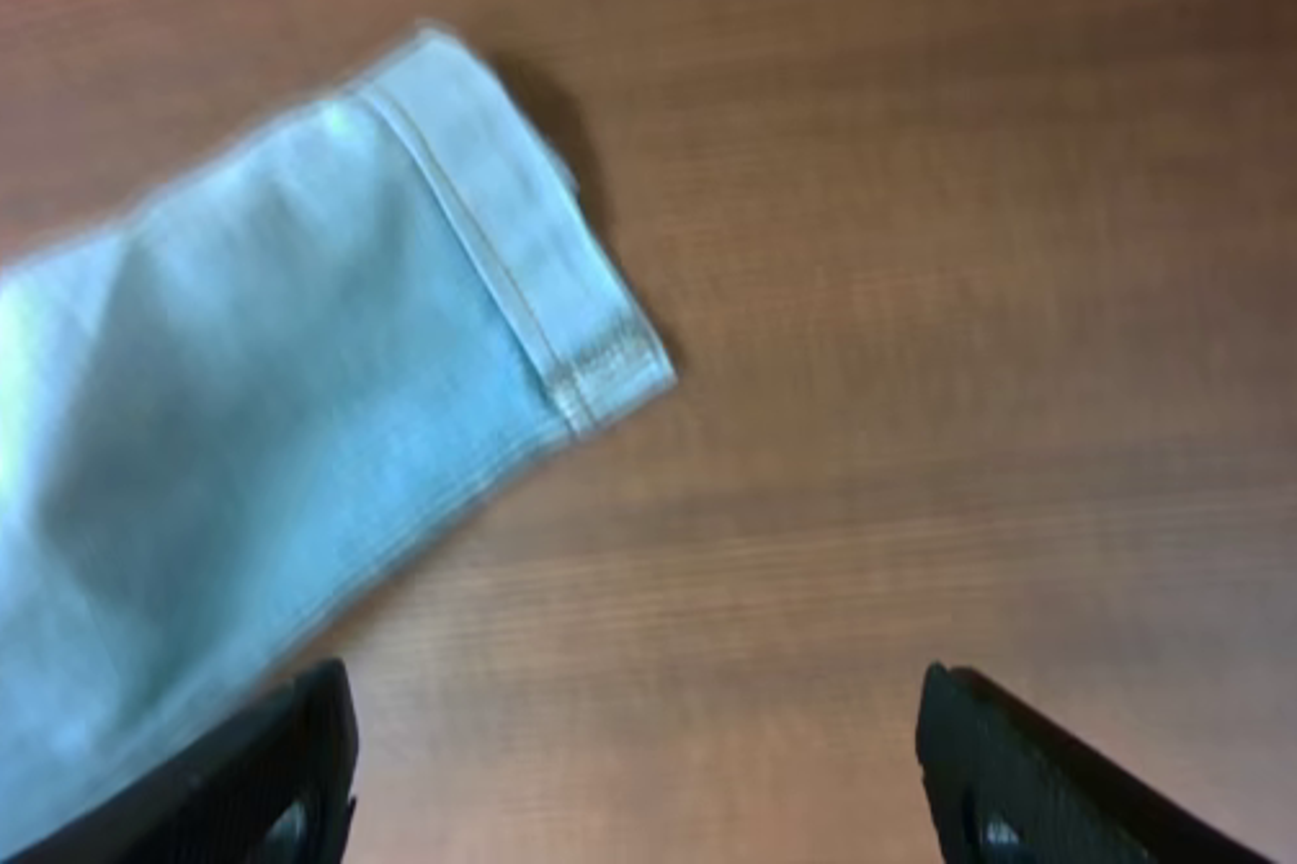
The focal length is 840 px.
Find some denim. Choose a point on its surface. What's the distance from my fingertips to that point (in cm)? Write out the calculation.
Where the fingertips would meet: at (653, 704), depth ≈ 9.5 cm
Denim: at (297, 352), depth ≈ 23.8 cm
Forward = object depth - fingertip depth = 23.8 - 9.5 = 14.3 cm
Right of the fingertips ≈ -10.1 cm
Down from the fingertips ≈ -4.8 cm
Total distance = √(forward² + right² + down²) = √(14.3² + (-10.1)² + (-4.8)²) = 18.2 cm
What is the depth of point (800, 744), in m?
0.23
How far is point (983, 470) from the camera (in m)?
0.23
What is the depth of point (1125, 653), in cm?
21.8
